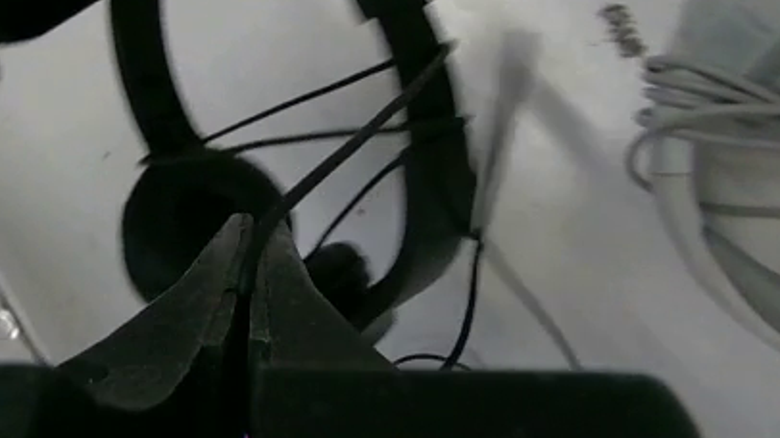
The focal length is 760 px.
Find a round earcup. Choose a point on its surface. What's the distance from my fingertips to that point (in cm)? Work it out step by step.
Where the fingertips would meet: pixel (256, 231), depth ≈ 14.9 cm
Round earcup: pixel (181, 202), depth ≈ 29.5 cm
Forward = object depth − fingertip depth = 29.5 − 14.9 = 14.6 cm
Right of the fingertips ≈ -3.5 cm
Down from the fingertips ≈ 0.7 cm
Distance = √(forward² + right² + down²) = √(14.6² + (-3.5)² + 0.7²) = 15.0 cm
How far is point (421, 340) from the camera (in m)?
0.385
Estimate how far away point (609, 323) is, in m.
0.346
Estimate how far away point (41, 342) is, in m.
0.503
